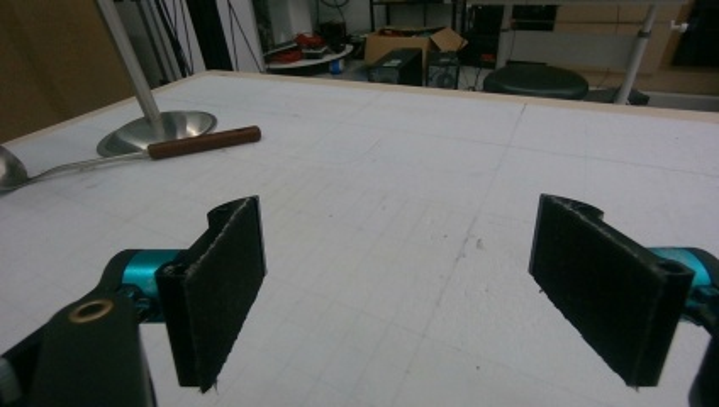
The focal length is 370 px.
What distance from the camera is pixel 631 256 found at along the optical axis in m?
0.069

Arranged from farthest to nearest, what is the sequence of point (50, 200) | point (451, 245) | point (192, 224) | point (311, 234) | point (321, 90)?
point (321, 90) > point (50, 200) > point (192, 224) > point (311, 234) > point (451, 245)

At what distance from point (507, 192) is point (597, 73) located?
6.364ft

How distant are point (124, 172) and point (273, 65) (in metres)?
2.900

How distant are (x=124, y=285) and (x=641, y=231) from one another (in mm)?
314

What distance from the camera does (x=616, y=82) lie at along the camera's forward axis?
1.817m

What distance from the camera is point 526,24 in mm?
2034

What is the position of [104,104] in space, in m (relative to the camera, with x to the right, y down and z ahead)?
(-1.240, -0.479, 1.777)

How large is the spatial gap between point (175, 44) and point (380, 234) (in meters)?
1.438

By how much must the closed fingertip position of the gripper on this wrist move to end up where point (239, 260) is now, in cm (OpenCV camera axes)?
(-3.6, 0.7, -2.8)

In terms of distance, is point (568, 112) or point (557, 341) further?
point (568, 112)

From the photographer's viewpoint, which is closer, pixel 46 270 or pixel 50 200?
pixel 46 270

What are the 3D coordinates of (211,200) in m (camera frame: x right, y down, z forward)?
(-0.137, -0.002, 0.339)

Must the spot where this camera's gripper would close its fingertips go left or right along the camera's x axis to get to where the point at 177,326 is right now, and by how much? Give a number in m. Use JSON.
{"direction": "left", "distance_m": 0.041}

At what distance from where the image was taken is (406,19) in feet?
11.021

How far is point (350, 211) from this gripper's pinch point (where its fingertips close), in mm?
198

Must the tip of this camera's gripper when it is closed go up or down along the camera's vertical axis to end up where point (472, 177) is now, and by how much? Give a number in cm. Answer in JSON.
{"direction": "up", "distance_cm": 3.0}

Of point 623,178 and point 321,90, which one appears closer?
point 623,178

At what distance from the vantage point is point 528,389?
17.8 centimetres

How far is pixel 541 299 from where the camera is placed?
220 millimetres

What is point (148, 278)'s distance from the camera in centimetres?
7.1

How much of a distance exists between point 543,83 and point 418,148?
95.1cm

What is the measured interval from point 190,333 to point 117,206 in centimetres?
34.4

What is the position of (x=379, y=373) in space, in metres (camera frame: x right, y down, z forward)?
(0.010, 0.088, 0.190)

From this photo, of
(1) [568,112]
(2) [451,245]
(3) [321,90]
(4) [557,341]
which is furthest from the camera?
(3) [321,90]

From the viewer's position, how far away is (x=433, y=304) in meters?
0.224

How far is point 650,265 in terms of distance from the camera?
0.065m
